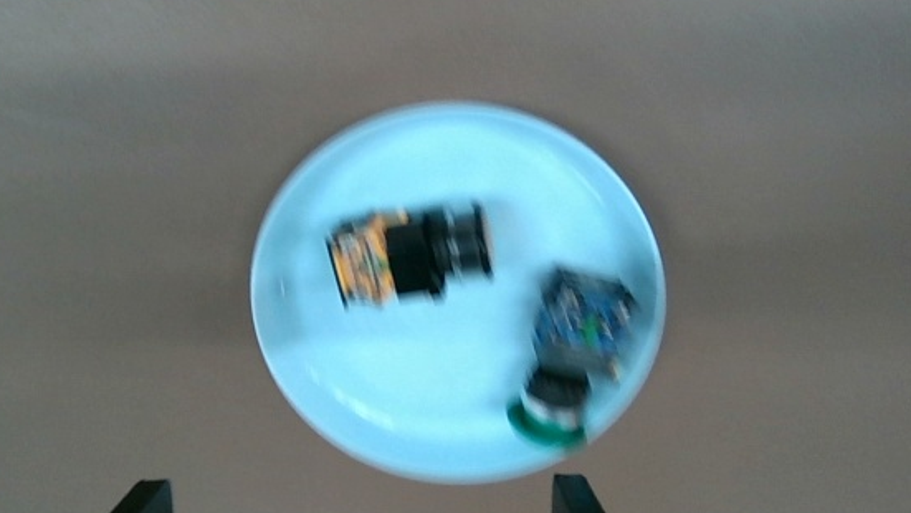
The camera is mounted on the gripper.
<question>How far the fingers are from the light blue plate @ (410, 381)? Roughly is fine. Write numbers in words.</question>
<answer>Sixteen centimetres</answer>
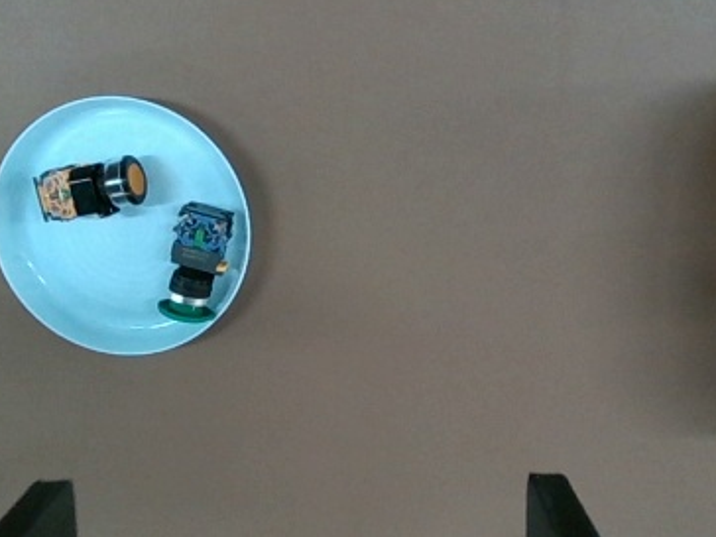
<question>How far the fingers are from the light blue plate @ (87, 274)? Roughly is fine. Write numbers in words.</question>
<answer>Forty-three centimetres</answer>
